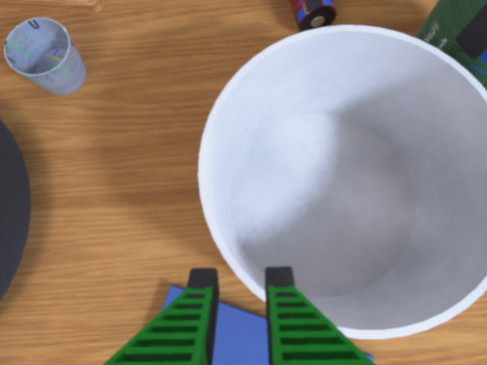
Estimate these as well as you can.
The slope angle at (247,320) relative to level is 0°.
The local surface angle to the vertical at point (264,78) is 2°.
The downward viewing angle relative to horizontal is 76°.
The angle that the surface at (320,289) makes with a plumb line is 90°.
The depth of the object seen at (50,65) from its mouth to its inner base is 31 mm.
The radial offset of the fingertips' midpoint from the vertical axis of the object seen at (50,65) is 226 mm.
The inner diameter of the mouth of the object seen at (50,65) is 46 mm.
